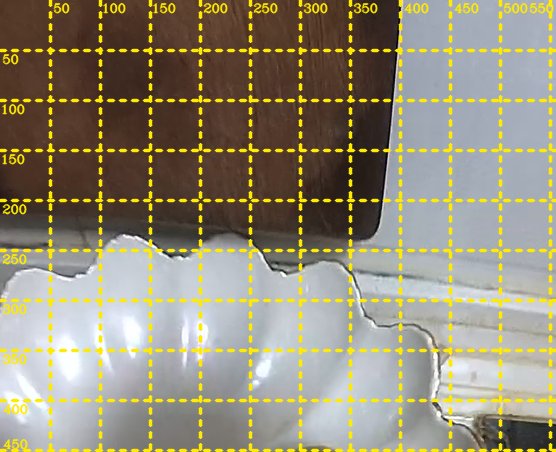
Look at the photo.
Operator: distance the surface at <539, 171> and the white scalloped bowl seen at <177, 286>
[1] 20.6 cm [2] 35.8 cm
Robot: [1]
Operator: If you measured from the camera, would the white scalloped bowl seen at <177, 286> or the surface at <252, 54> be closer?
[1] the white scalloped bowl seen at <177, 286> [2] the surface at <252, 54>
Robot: [2]
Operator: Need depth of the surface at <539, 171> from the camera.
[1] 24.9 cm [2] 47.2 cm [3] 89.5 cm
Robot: [1]
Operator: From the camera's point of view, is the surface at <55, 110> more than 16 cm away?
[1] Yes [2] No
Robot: [1]
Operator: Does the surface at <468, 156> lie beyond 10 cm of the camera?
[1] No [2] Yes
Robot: [2]
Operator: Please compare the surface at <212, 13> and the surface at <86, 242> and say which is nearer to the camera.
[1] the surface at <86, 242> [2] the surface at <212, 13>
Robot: [2]
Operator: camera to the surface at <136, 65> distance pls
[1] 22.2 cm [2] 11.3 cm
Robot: [1]
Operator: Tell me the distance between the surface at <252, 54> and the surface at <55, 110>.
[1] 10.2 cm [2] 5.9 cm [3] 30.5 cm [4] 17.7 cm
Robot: [1]
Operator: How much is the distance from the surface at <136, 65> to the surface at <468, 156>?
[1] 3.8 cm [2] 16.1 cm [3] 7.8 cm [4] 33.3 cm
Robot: [2]
